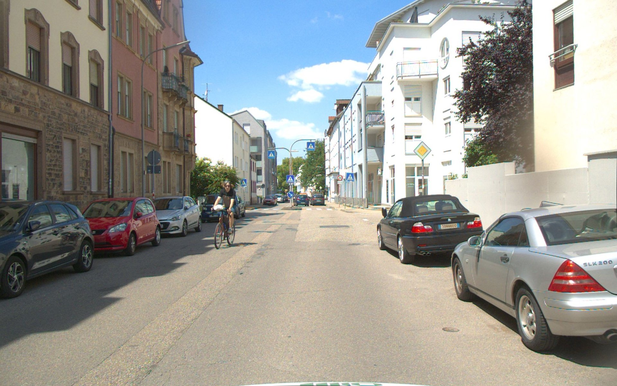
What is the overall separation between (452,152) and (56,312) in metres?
32.5

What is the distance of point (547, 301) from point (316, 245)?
34.5 feet

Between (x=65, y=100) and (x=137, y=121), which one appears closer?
(x=65, y=100)

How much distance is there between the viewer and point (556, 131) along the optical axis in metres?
14.8

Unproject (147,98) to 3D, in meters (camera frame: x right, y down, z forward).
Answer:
(-9.03, -4.74, 28.29)

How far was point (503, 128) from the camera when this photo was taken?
1770 centimetres

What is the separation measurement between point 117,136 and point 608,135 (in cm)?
1931

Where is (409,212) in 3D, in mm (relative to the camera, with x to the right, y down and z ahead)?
(2070, 458, 11212)

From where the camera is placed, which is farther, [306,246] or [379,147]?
[379,147]

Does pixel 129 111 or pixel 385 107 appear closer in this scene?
pixel 129 111

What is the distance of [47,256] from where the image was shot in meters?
9.12

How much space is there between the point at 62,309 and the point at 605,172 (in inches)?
360

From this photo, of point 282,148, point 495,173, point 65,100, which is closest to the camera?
point 495,173

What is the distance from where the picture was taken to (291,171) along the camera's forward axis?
5598 centimetres

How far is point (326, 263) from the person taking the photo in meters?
11.1

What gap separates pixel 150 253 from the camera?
13956mm

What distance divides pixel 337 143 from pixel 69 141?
5480 centimetres

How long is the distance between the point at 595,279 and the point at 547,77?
12230 mm

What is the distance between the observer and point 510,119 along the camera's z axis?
17.8 meters

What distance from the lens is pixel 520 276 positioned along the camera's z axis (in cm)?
528

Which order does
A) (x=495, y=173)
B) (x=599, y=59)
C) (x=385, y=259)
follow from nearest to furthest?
(x=385, y=259) < (x=599, y=59) < (x=495, y=173)

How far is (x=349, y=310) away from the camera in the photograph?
671cm

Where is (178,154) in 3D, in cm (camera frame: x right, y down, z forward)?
(-897, -220, 3442)
